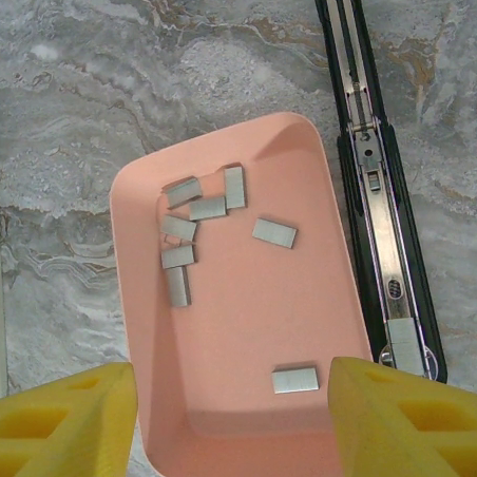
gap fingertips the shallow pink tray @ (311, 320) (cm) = 15.5
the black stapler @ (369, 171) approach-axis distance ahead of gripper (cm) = 13.6
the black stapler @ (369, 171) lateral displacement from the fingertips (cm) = 7.3 right
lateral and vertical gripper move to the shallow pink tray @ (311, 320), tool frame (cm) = 4.8 right, then 8.0 down
